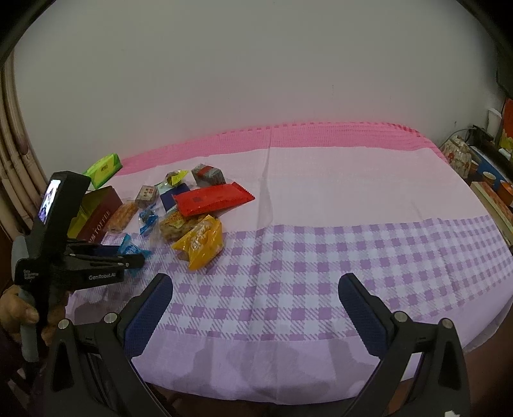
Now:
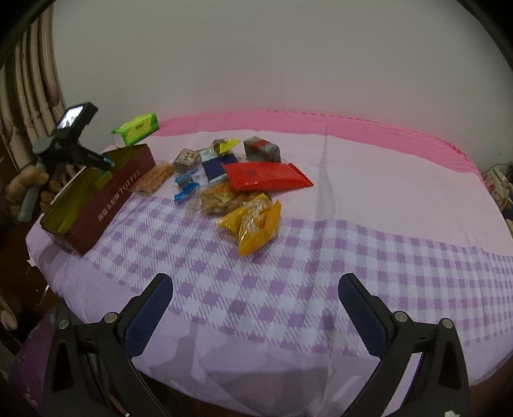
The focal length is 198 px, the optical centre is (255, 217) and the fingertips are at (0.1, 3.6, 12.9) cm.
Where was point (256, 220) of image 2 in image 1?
[200, 239]
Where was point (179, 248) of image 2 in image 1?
[149, 272]
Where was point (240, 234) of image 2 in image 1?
[189, 253]
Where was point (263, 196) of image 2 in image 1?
[207, 218]
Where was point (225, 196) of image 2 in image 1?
[178, 223]
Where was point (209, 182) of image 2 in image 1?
[166, 212]
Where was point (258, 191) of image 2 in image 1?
[205, 214]
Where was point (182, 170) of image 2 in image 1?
[143, 206]
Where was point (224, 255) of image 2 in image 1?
[183, 272]
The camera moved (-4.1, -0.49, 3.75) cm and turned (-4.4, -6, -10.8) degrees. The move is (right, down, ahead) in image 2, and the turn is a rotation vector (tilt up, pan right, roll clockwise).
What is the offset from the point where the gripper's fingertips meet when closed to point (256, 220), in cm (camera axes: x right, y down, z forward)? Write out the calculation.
Match in image 1: (200, 239)
Lens distortion: small
Corrected for the turn = (200, 239) rotated by (4.4, 6, 10.8) degrees = (220, 215)
Shift in x = 220 - 256 = -36 px
Pixels from centre = 220 - 255 = -35 px
Depth = (focal length * move right - pixels from centre * move ahead) / shift = (198 * (-4.1) - (-35) * 3.75) / (-36) = (-811.8 - (-131.25)) / (-36) = -680.55 / (-36) = 18.9 cm
Right of the camera = (x - centre x) * depth / focal length = (256 - 255) * 18.9 / 198 = 0.1 cm
Down from the camera = (y - centre y) * depth / focal length = (220 - 217) * 18.9 / 198 = 0.3 cm
Offset = (right, down, depth) - fingertips = (0.1, 0.3, 18.9) - (0.1, 3.6, 12.9) = (0.0, -3.3, 6.0) cm
Between the fingers? no
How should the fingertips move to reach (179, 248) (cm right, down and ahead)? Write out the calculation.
Match in image 1: (149, 272)
Lens distortion: too large to triangulate
Depth by eye ≈ 20.3 cm
Right of the camera ≈ -8.3 cm
Down from the camera ≈ 3.4 cm
Offset = (right, down, depth) - fingertips = (-8.3, 3.4, 20.3) - (0.1, 3.6, 12.9) = (-8.4, -0.2, 7.4) cm
Between the fingers? no
